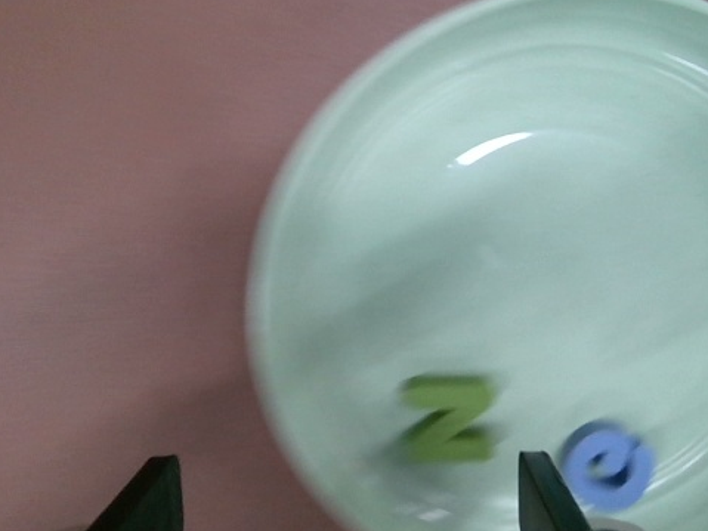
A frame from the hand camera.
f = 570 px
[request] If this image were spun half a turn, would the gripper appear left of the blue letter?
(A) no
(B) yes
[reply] (A) no
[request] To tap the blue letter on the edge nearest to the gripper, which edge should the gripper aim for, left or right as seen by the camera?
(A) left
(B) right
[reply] (A) left
